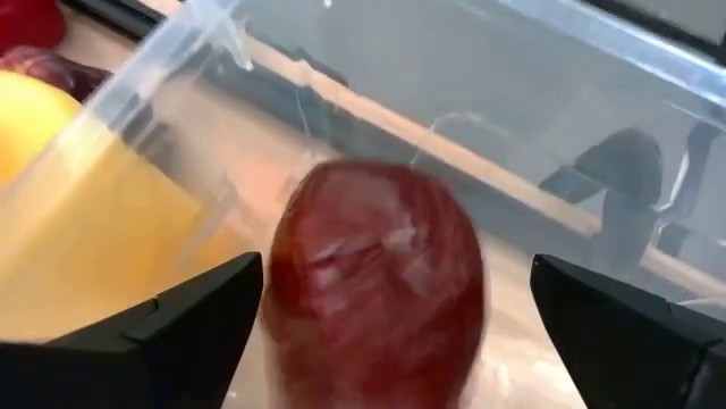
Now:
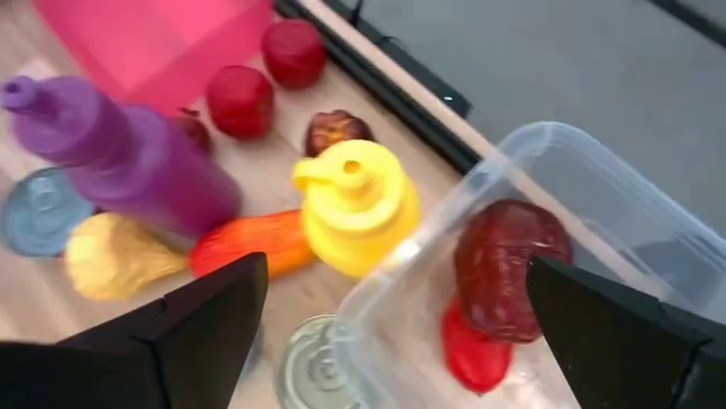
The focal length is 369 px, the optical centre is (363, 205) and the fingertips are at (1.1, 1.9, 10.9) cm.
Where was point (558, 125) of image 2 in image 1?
out of view
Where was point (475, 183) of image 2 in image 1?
[168, 43]
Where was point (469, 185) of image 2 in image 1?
[156, 50]
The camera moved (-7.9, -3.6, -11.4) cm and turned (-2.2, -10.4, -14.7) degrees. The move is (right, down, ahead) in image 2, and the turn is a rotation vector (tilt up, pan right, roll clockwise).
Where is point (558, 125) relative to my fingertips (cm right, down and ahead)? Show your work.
Match in image 1: out of view, so can't triangulate
Estimated depth ≈ 20.9 cm
Right of the camera ≈ 11.2 cm
Down from the camera ≈ -4.6 cm
From the fingertips = (right, down, depth) - fingertips = (11.2, -4.6, 20.9) - (1.1, 1.9, 10.9) = (10.1, -6.5, 10.0) cm
Between the fingers? no
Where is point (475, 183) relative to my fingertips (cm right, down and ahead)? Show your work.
Match in image 1: (168, 43)
Lens distortion: small
Corrected for the turn = (168, 43) rotated by (2.2, 10.4, 14.7) degrees = (289, 3)
Disparity in x = 289 - 475 = -186 px
Pixels from centre = 289 - 363 = -74 px
Depth = (focal length × move right - pixels from centre × move ahead) / disparity = (369 × (-7.9) - (-74) × (-11.4)) / (-186) = (-2915.1 - 843.6) / (-186) = -3758.7 / (-186) = 20.2 cm
Right of the camera = (x - centre x) × depth / focal length = (475 - 363) × 20.2 / 369 = 6.1 cm
Down from the camera = (y - centre y) × depth / focal length = (183 - 205) × 20.2 / 369 = -1.2 cm
From the fingertips = (right, down, depth) - fingertips = (6.1, -1.2, 20.2) - (1.1, 1.9, 10.9) = (5.0, -3.1, 9.3) cm
Between the fingers? no
